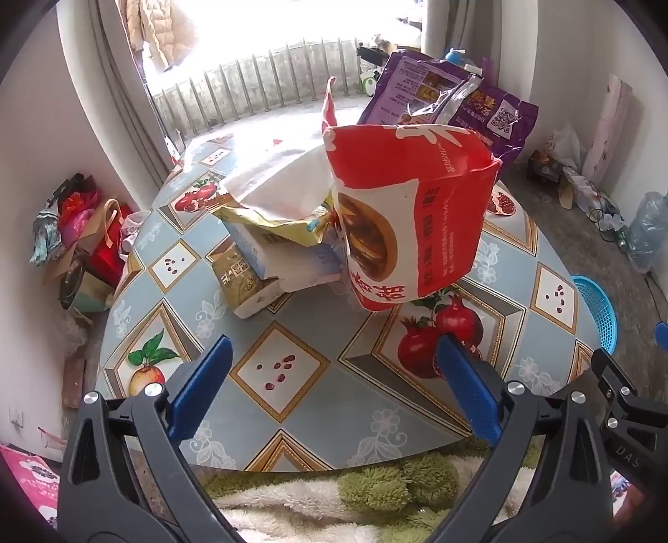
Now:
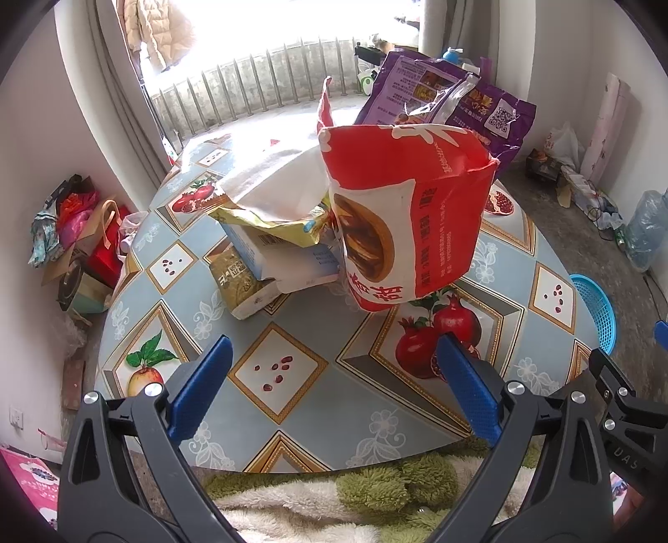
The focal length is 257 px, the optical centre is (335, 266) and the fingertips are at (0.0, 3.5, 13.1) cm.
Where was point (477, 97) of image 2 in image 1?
[479, 97]
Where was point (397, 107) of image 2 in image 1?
[400, 107]
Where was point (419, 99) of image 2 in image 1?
[422, 99]
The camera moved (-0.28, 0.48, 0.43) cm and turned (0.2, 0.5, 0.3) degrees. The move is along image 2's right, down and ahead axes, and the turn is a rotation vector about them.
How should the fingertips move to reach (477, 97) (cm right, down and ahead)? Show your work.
In image 1: (479, 97)
Lens distortion: too large to triangulate
Depth by eye ≈ 17.4 cm
Right of the camera ≈ 13.3 cm
Down from the camera ≈ -15.9 cm
Offset = (right, down, depth) - fingertips = (13.3, -15.9, 17.4) - (0.0, 3.5, 13.1) = (13.3, -19.4, 4.3) cm
Is that point where the fingertips would close? no
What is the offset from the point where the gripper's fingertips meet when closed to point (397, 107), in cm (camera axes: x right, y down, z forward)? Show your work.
In image 1: (400, 107)
Lens distortion: too large to triangulate
Depth by eye ≈ 25.0 cm
Right of the camera ≈ 7.2 cm
Down from the camera ≈ -18.4 cm
Offset = (right, down, depth) - fingertips = (7.2, -18.4, 25.0) - (0.0, 3.5, 13.1) = (7.2, -21.9, 11.9) cm
Is that point where the fingertips would close? no
